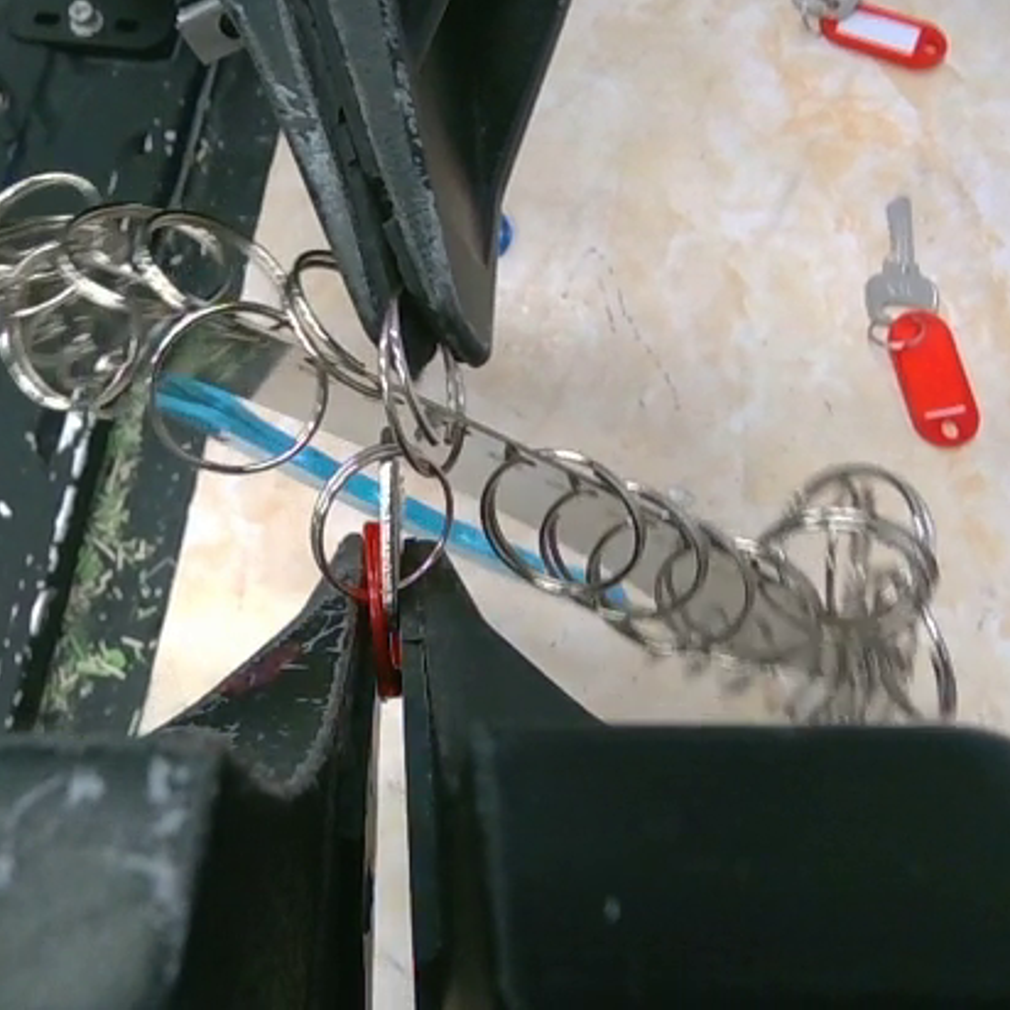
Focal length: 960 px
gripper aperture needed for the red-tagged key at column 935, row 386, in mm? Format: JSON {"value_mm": 22}
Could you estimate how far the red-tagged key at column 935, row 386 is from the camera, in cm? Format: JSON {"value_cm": 32.3}
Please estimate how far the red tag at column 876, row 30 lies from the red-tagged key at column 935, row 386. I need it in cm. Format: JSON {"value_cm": 14.8}
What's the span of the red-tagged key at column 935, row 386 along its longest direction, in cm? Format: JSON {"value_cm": 4.8}
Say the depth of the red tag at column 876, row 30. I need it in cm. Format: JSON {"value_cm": 36.9}
